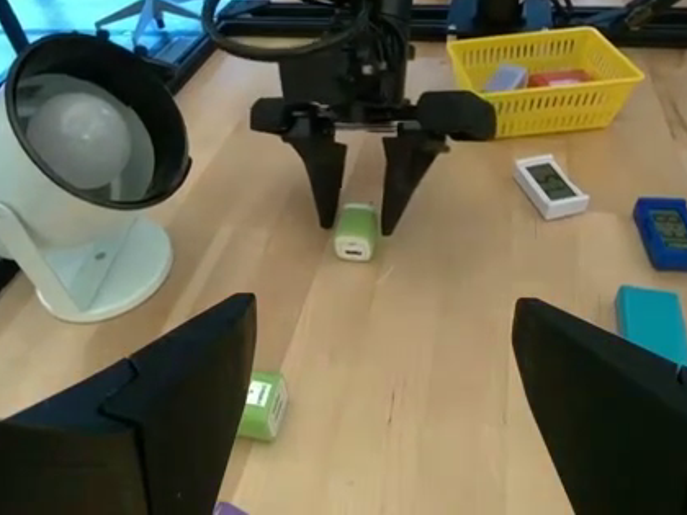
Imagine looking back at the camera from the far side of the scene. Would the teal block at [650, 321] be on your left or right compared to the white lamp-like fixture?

left

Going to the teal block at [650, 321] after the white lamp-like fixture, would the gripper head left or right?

right

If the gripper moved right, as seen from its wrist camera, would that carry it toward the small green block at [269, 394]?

no

